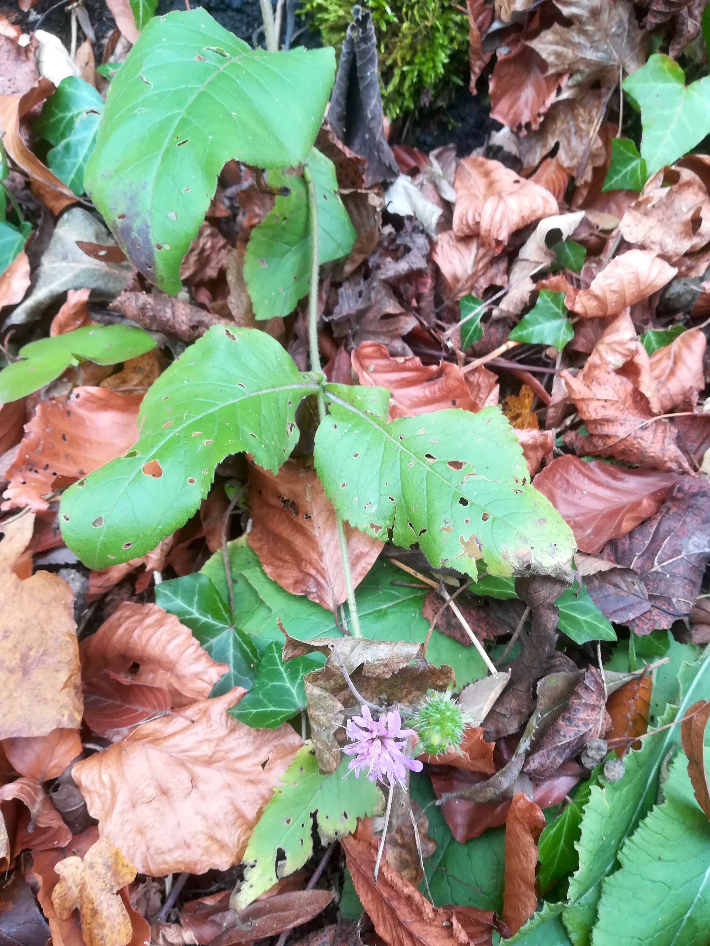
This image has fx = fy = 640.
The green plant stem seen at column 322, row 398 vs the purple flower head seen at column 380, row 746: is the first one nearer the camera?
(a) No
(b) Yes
a
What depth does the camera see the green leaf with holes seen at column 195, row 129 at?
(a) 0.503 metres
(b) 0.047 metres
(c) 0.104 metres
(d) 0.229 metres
d
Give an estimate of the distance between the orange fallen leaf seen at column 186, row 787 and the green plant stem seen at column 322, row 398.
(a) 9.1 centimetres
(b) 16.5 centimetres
b
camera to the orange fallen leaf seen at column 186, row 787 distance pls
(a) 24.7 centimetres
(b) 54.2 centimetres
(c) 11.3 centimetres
a
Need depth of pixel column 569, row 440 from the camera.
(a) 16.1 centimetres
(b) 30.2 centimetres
b
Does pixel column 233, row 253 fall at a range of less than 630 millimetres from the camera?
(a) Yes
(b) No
a
